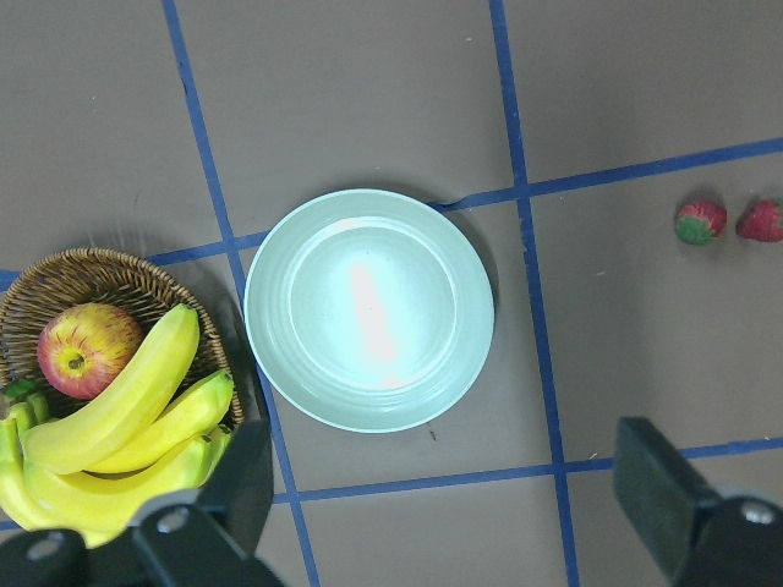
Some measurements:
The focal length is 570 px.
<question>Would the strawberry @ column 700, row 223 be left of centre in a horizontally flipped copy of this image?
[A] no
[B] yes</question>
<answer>B</answer>
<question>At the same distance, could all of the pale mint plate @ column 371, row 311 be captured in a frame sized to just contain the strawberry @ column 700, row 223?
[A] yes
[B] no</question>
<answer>B</answer>
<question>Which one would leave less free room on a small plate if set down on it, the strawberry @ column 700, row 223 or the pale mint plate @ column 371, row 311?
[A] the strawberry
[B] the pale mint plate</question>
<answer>B</answer>
